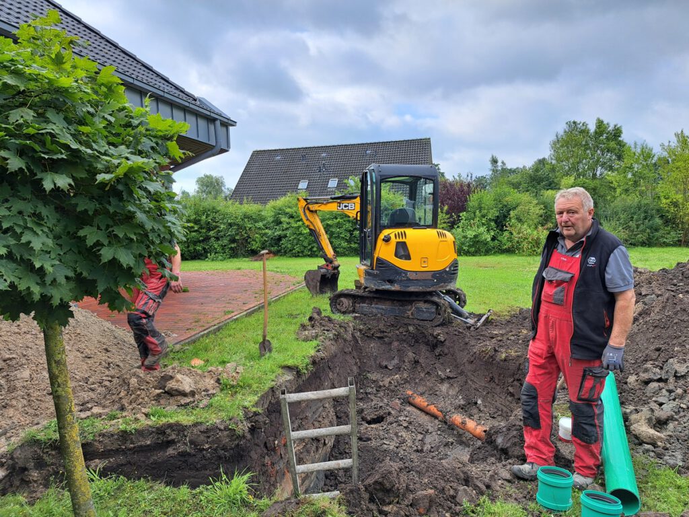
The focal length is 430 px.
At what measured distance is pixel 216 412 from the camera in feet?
11.5

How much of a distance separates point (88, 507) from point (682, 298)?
21.8 feet

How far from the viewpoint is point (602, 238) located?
317 centimetres

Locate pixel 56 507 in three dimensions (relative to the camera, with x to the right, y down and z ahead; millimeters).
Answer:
(-1855, 1607, 2771)

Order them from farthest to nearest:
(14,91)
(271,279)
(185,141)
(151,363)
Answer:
(271,279)
(185,141)
(151,363)
(14,91)

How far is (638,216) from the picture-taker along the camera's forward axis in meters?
19.2

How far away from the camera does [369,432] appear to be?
5000 mm

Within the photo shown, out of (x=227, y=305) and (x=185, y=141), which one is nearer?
(x=185, y=141)

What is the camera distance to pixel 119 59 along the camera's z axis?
6379 millimetres

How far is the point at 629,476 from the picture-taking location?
10.0ft

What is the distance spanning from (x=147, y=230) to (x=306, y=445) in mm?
2806

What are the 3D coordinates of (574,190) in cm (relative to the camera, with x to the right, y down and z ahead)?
(176, -52, 330)

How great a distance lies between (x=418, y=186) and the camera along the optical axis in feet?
25.5

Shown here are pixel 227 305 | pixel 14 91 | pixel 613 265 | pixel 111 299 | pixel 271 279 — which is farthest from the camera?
pixel 271 279

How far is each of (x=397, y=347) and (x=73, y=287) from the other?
213 inches

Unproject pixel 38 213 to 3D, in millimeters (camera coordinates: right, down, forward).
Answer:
(-1447, -211, 2029)

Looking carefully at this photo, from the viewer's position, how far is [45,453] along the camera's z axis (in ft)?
10.3

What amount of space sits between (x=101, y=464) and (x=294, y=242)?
52.8 ft

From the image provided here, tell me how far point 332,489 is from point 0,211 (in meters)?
3.54

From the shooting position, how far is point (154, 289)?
4457 mm

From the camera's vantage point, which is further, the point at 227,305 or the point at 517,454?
the point at 227,305

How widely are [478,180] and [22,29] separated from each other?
7556 cm

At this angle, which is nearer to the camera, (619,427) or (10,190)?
(10,190)
